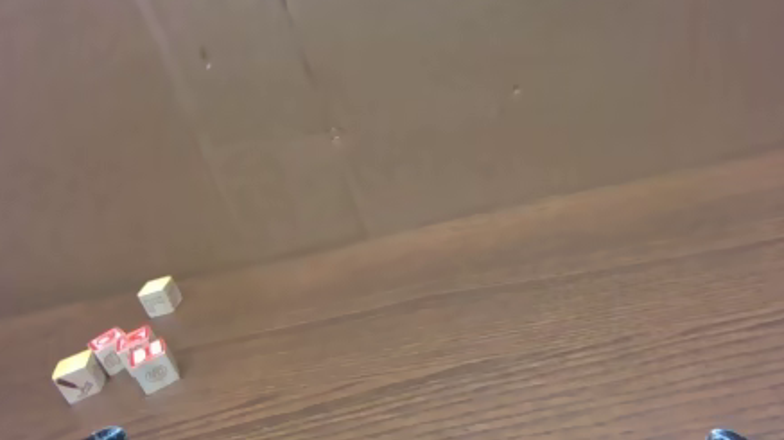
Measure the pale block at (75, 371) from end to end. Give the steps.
Real size ≈ 3.8 cm
Endpoints: (69, 358), (88, 396)
Size in the image = √((88 - 69)² + (396 - 358)²) = 42 px
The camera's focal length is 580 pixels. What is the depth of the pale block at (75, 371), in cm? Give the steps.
Depth = focal length × real size / size in the image = 580 × 3.8 / 42 = 52.5 cm
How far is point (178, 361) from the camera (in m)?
0.527
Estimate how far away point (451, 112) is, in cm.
58.4
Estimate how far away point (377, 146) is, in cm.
60.8
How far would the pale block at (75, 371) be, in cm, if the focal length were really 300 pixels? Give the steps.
Depth = focal length × real size / size in the image = 300 × 3.8 / 42 = 27.1 cm
